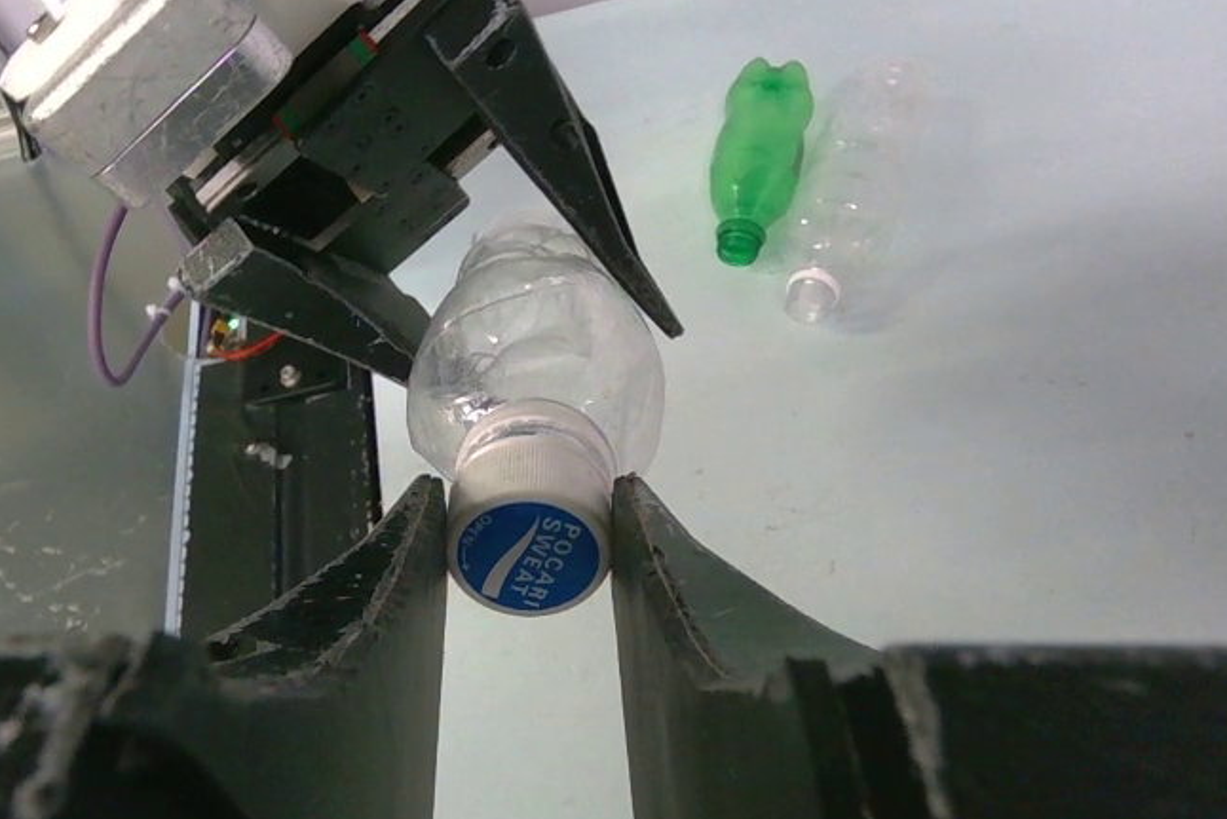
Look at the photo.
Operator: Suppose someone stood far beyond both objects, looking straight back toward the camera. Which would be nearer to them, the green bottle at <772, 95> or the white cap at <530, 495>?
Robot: the green bottle
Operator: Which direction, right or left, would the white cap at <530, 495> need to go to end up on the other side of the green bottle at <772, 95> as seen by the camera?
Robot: right
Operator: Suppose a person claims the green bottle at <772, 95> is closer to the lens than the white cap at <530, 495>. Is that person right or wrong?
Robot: wrong
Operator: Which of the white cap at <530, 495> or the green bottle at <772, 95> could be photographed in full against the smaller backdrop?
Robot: the white cap
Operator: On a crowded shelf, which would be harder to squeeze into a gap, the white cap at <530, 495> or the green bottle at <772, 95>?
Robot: the green bottle
